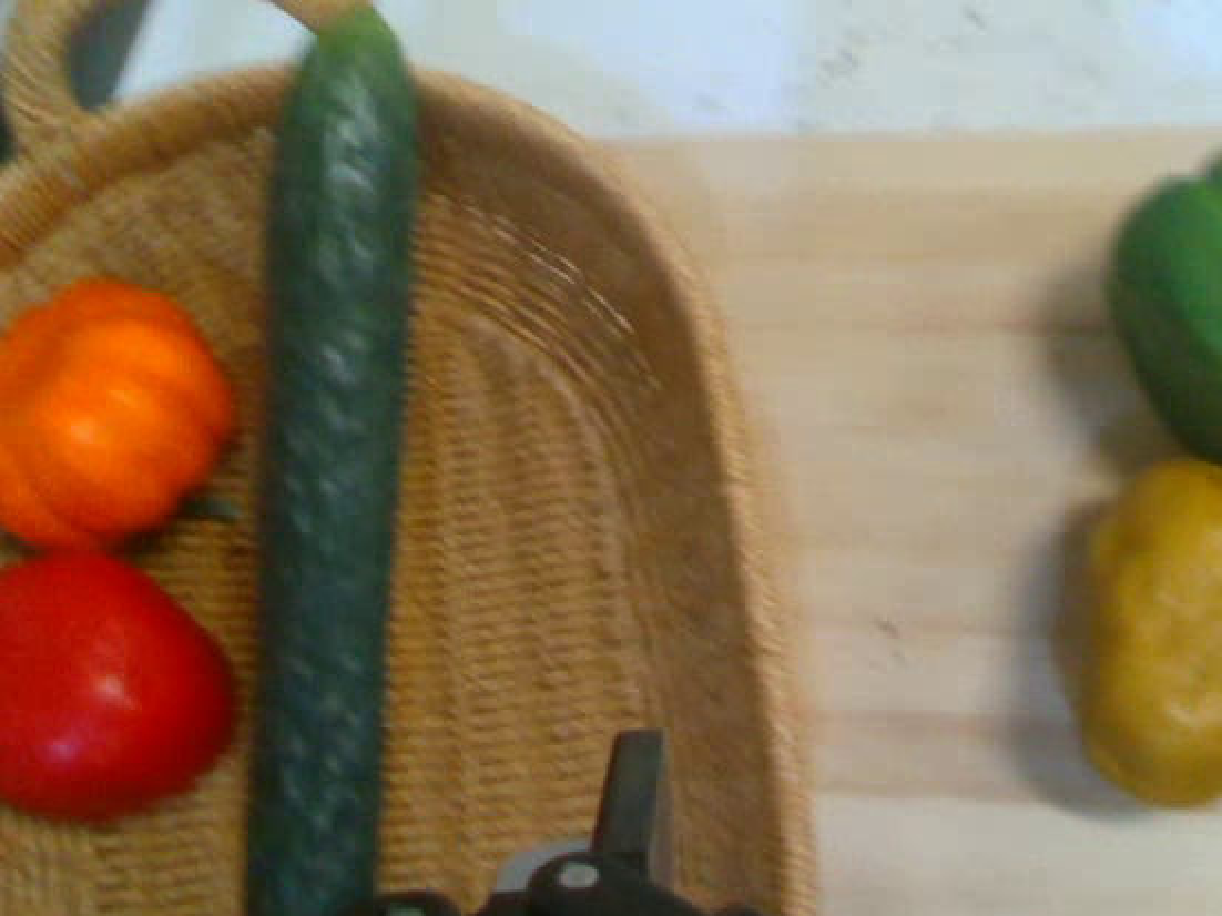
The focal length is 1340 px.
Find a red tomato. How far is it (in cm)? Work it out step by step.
Pixel: (98, 690)
Edges: (118, 560), (118, 817)
Span in pixels = 817 - 560 = 257 px
Actual span ≈ 6.9 cm
Distance = focal length × actual span / span in pixels = 1340 × 6.9 / 257 = 36.0 cm
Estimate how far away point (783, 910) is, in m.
0.299
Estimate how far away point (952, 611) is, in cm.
38.9
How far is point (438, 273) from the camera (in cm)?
42.6
